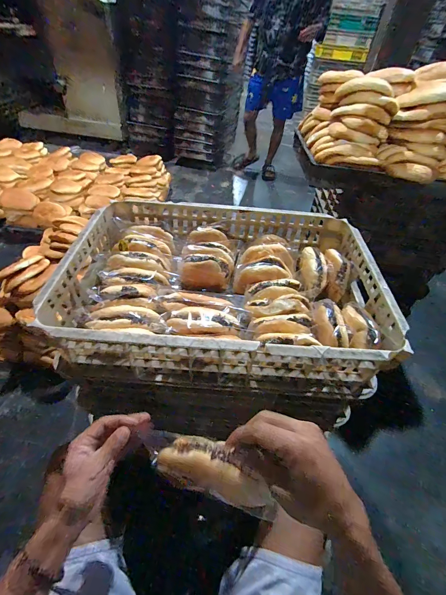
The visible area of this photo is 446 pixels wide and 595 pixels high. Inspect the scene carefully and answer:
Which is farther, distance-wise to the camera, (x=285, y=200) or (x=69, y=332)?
(x=285, y=200)

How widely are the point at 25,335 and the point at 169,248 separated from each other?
2.488 feet

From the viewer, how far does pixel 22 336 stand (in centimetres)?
106.0

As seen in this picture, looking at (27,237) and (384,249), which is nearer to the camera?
(384,249)

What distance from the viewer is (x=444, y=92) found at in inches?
27.73

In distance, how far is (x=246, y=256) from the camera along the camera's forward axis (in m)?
0.687

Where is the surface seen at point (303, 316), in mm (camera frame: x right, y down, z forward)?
(152, 35, 534)

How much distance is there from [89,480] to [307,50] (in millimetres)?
2637

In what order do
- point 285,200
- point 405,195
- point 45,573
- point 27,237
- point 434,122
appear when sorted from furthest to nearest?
point 285,200 > point 27,237 > point 405,195 > point 434,122 > point 45,573

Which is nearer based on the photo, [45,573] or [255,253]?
[45,573]

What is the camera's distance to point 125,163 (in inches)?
81.39

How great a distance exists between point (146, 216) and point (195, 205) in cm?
13.0

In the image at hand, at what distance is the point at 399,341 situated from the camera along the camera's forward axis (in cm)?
47.0

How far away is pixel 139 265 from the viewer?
2.039 ft

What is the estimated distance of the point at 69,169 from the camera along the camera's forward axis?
6.100ft

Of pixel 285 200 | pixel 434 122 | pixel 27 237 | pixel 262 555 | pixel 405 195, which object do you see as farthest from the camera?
pixel 285 200

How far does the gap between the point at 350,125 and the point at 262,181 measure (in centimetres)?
185.7

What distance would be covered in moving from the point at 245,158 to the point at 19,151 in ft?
5.604

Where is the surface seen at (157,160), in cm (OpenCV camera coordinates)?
(-44.8, -94.0, 194.8)

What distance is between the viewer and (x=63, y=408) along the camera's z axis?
0.986m

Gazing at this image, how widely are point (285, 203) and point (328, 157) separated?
1.772 metres

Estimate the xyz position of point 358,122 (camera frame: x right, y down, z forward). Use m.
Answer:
(0.338, -0.436, 0.705)

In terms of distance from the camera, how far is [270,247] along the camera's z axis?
0.681 metres
